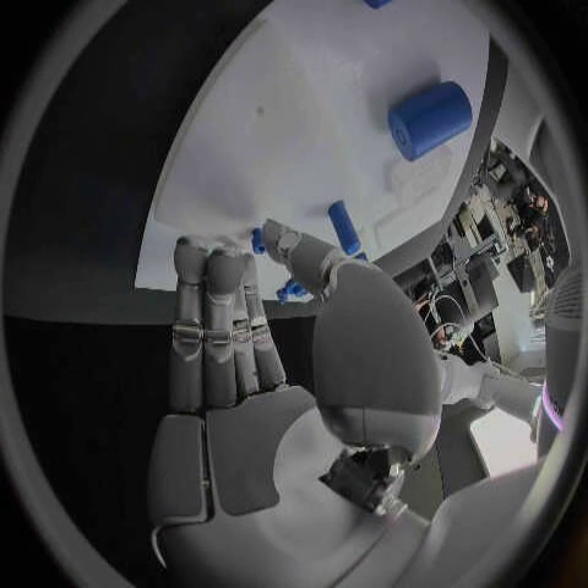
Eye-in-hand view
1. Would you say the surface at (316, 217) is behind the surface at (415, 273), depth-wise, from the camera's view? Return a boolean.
False
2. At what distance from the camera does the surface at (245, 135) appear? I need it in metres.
~0.069 metres
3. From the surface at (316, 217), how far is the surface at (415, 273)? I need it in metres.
~1.505 metres
